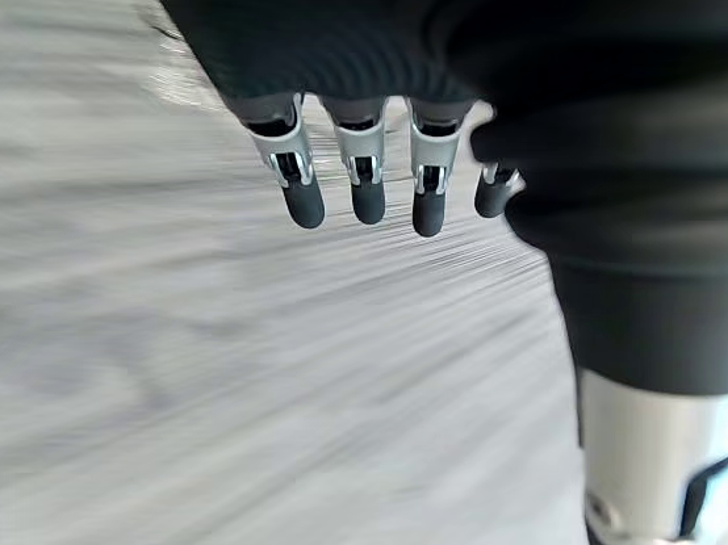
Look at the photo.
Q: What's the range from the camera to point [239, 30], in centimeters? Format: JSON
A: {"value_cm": 8.3}
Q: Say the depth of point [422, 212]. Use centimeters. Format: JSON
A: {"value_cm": 21.5}
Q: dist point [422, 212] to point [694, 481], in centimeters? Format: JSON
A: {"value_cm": 16.6}
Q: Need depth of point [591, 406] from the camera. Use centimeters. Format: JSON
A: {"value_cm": 7.7}
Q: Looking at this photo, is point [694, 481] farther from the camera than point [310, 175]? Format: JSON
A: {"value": false}
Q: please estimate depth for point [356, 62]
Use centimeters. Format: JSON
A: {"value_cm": 8.4}
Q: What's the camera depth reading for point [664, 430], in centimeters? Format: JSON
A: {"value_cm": 6.6}
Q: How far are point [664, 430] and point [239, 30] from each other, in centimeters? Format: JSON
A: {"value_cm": 11.0}
